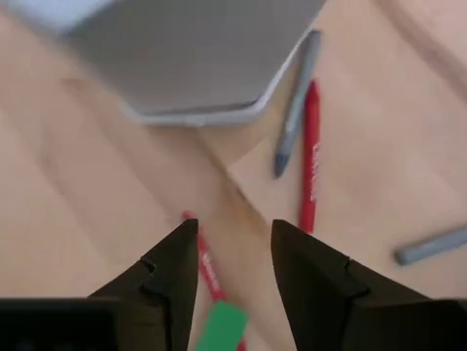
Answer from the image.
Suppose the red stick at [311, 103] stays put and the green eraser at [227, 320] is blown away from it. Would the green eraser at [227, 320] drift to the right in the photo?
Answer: no
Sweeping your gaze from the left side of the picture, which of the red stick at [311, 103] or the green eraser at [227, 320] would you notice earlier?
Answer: the green eraser
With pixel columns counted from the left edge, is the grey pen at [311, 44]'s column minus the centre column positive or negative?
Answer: positive
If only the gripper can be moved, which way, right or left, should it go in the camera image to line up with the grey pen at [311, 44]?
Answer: right
